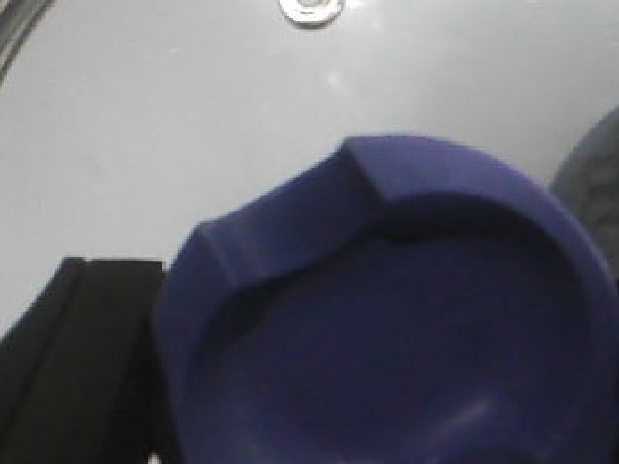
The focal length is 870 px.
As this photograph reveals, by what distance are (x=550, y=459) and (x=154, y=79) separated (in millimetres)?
256

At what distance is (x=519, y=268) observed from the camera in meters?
0.10

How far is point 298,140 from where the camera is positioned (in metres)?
0.33

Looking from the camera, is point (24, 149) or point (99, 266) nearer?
point (99, 266)

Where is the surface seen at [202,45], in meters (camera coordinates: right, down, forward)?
(-0.040, -0.069, 0.323)

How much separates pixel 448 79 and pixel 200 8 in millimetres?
95

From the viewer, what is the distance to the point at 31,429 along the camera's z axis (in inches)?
3.38

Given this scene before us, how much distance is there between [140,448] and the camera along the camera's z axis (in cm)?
10.0

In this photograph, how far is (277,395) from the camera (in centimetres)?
10.5

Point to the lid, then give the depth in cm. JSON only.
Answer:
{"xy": [82, 95], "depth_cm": 32.5}

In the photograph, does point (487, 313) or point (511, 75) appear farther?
point (511, 75)

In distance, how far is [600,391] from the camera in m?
0.10

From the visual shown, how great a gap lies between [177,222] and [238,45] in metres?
0.07

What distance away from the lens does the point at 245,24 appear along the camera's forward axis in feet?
1.05

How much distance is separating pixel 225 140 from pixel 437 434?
0.24 metres

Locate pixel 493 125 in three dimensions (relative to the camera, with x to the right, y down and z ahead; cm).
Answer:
(6.9, -3.9, 32.3)

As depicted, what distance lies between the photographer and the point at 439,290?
0.10m
